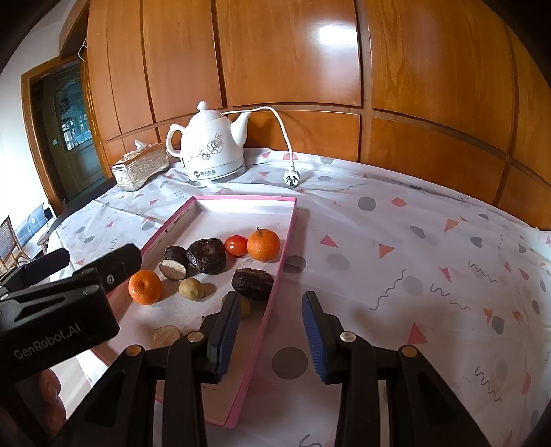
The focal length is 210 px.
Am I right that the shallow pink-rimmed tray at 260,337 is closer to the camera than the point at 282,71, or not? yes
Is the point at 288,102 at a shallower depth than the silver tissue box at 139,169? yes
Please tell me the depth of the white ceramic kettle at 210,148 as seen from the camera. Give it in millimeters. ~408 millimeters
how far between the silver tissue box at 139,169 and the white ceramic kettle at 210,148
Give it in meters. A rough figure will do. ~0.28 meters
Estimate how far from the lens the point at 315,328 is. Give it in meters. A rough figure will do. ~0.09 meters
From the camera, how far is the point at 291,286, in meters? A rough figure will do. ~0.22 meters
